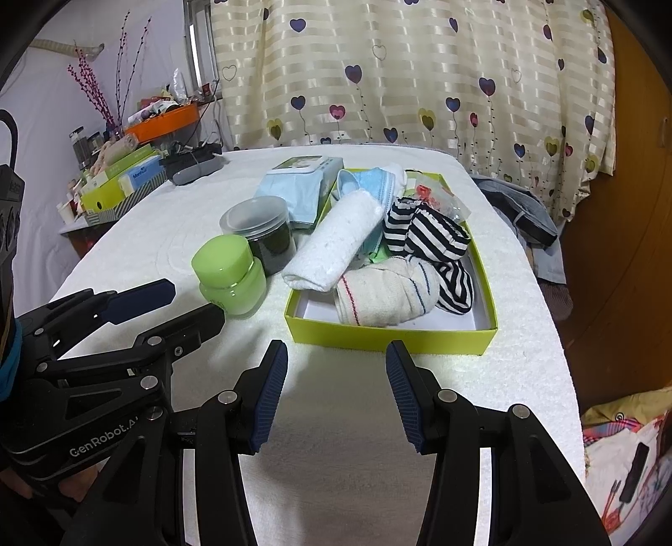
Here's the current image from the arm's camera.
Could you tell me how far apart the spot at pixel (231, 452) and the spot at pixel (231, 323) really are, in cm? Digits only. 17.3
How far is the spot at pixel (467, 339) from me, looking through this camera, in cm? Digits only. 15.7
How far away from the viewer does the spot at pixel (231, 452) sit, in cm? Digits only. 5.5
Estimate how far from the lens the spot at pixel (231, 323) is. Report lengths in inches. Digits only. 8.5
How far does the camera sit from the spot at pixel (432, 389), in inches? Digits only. 3.2
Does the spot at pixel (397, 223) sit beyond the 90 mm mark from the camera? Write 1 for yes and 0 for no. 1
